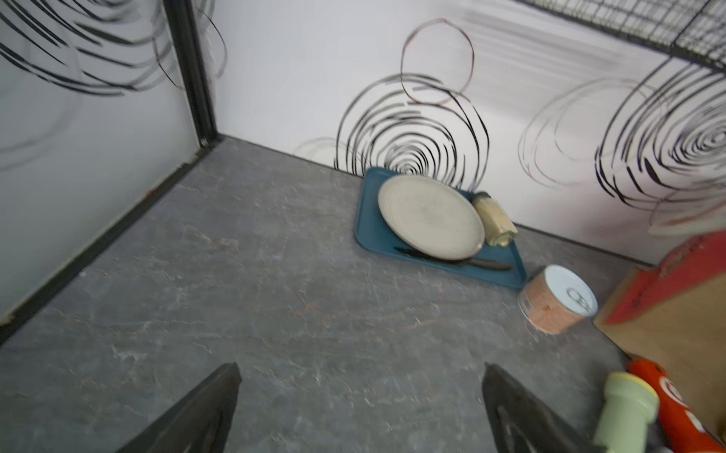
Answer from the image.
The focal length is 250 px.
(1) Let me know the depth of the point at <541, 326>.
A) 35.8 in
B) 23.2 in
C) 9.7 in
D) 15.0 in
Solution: D)
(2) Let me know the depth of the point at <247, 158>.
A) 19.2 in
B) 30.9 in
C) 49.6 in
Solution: A)
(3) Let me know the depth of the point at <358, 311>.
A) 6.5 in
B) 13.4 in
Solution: B)
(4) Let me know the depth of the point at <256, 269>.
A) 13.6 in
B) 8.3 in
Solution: A)
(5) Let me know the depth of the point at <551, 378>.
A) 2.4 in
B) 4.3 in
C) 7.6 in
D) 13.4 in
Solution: D)
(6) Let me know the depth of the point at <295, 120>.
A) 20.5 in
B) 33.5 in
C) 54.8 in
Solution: A)
